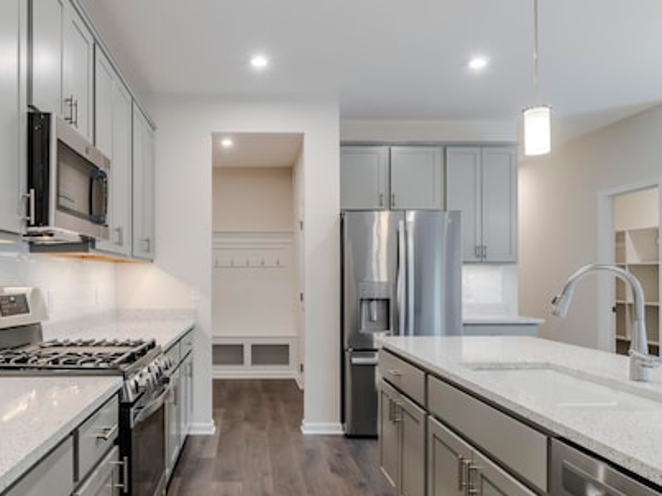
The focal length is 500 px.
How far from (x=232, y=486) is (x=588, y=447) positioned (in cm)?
224

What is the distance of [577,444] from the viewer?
48.0 inches

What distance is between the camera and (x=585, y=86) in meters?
4.25

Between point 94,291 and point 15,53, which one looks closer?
point 15,53

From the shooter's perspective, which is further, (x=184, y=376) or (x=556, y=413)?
(x=184, y=376)

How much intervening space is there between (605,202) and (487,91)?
7.18 feet

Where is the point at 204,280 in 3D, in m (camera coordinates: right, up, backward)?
(-1.02, -0.26, -3.88)

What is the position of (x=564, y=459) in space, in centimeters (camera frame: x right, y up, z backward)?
(55, -51, -125)

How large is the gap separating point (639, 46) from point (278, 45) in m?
2.33

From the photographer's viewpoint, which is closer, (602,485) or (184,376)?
(602,485)

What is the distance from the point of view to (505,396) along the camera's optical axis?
1.50 metres

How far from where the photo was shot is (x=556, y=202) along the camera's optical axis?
635cm

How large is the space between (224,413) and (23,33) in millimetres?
3614

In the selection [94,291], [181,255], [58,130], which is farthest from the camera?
[181,255]

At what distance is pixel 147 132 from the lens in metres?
3.55

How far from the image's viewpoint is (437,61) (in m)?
3.62

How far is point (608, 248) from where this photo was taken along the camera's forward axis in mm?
5463

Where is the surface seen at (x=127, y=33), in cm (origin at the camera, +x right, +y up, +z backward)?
(-125, 131, -298)

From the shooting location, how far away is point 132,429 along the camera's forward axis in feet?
5.35

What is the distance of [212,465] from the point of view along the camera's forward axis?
3.13 meters

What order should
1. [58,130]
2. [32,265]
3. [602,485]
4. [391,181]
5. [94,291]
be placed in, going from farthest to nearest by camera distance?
1. [391,181]
2. [94,291]
3. [32,265]
4. [58,130]
5. [602,485]

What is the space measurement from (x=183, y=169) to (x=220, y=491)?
7.85 ft

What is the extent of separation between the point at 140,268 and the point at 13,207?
7.80 ft
